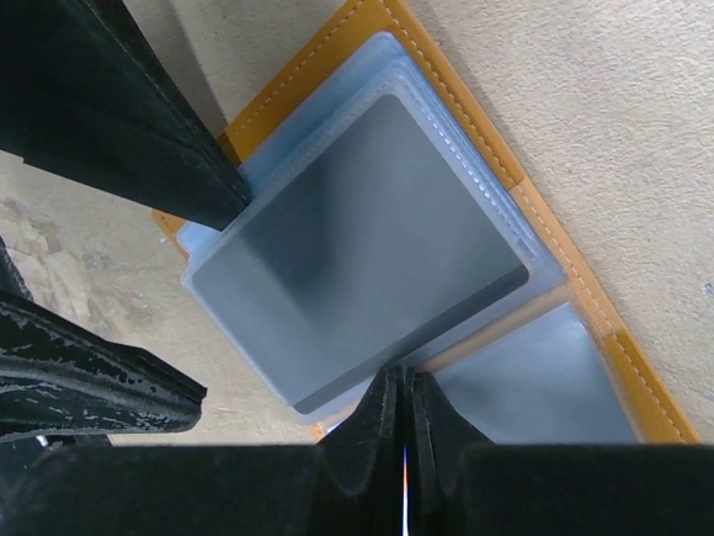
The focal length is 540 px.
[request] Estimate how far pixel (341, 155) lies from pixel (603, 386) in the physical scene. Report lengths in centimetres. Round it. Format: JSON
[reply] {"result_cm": 9}
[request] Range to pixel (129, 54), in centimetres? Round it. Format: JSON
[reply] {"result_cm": 11}
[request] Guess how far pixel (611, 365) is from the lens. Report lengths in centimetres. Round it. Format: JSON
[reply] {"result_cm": 13}
